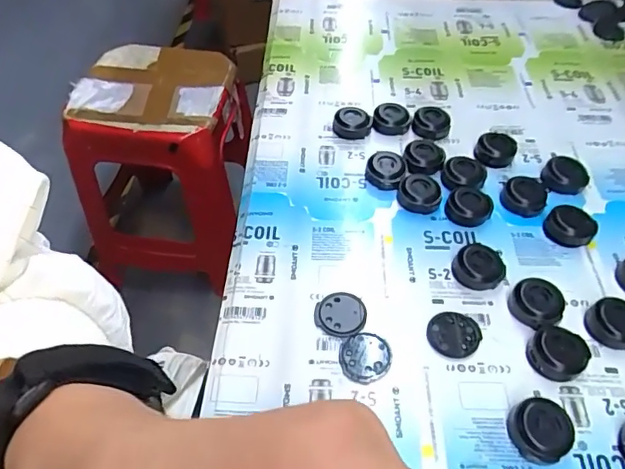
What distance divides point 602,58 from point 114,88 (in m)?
0.81

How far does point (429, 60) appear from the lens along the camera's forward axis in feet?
1.54

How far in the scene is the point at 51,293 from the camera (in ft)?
0.71

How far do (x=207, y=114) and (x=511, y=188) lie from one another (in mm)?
662

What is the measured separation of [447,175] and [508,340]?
0.13 meters

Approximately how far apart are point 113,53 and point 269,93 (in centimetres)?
72.2

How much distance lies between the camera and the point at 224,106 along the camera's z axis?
94.8 centimetres

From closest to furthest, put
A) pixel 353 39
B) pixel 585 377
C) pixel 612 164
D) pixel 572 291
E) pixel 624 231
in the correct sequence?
pixel 585 377 < pixel 572 291 < pixel 624 231 < pixel 612 164 < pixel 353 39

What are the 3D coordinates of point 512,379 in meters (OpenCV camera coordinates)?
(0.112, 0.081, 0.275)

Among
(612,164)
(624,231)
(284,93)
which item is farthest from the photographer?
(284,93)

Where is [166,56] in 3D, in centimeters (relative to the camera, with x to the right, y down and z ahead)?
(-29.3, -35.7, 99.1)

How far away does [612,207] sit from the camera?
0.35 m

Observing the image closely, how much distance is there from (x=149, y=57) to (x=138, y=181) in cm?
44.0

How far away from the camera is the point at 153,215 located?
140.0cm

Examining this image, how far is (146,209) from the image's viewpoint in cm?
138.7

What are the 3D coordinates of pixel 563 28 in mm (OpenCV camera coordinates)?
(255, -210, 503)

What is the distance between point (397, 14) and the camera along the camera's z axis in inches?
20.28

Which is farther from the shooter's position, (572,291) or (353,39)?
(353,39)

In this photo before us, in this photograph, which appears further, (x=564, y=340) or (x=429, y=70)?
(x=429, y=70)

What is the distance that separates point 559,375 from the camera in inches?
10.78

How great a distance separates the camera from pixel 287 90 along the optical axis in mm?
442

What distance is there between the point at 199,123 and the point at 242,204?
564mm

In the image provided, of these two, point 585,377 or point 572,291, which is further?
point 572,291
